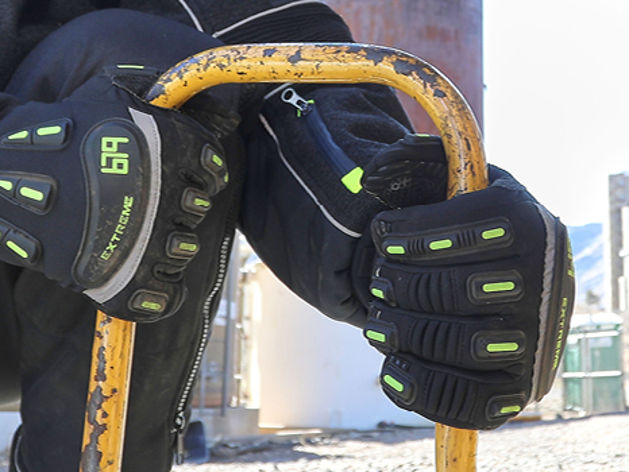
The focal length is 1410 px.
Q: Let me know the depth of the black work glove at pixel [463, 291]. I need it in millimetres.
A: Its depth is about 630 mm.
